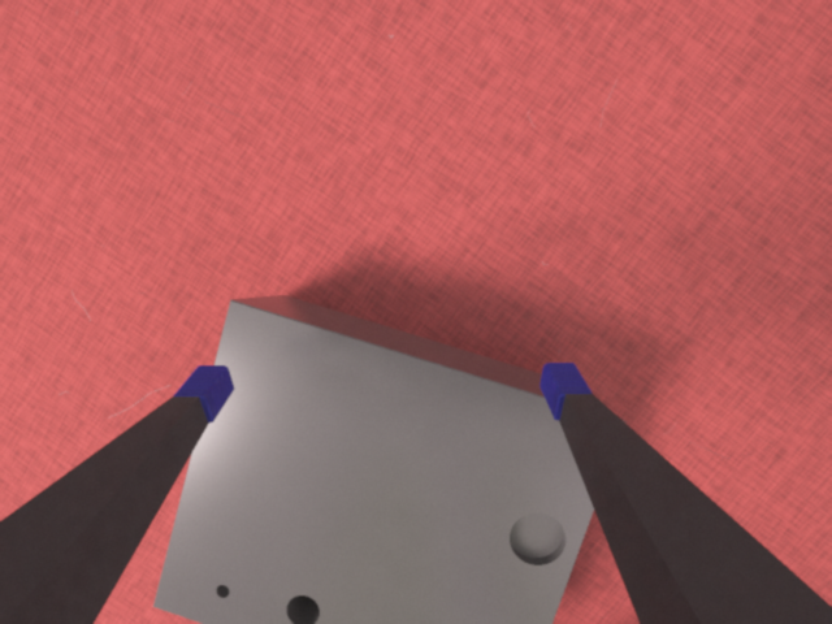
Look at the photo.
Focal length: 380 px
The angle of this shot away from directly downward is 6°.
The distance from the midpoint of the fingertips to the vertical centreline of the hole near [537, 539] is 9 centimeters.
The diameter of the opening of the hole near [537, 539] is 2 centimeters.
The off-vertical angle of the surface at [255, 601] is 90°.
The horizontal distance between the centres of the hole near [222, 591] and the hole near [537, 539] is 13 centimeters.
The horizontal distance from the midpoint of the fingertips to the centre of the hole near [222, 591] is 12 centimeters.
